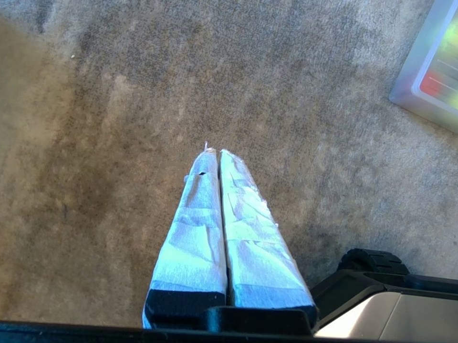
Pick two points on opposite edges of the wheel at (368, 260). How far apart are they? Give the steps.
True size ≈ 10.4 cm
Edge pixels: (341, 258), (403, 263)
Size in the image = sqrt((403 - 341)^2 + (263 - 258)^2) = 62 px
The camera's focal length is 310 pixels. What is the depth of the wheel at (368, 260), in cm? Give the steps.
Distance = focal length * true size / size in the image = 310 * 10.4 / 62 = 52.0 cm
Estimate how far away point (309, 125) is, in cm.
57.6
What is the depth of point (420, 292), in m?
0.340
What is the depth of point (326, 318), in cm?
35.0
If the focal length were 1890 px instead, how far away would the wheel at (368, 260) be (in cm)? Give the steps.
Distance = focal length * true size / size in the image = 1890 * 10.4 / 62 = 317.0 cm
